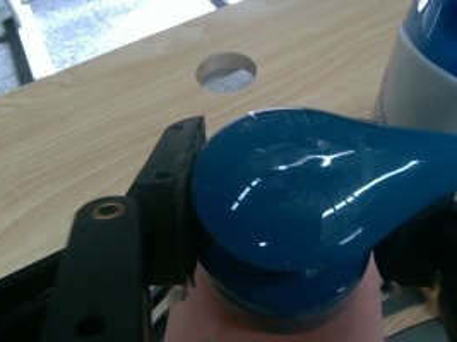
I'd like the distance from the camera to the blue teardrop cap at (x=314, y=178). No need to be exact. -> About 7 centimetres
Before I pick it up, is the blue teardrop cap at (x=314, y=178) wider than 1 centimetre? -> Yes
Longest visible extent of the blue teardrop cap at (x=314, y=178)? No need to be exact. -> About 5 centimetres
